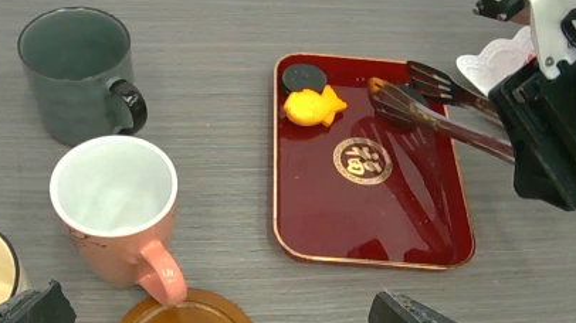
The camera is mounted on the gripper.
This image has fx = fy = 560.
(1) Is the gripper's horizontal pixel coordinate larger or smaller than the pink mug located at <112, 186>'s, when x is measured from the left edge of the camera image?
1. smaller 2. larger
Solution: 2.
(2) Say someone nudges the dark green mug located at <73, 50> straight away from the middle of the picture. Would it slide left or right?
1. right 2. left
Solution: 2.
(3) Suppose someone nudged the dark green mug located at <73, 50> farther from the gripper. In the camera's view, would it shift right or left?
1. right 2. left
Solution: 2.
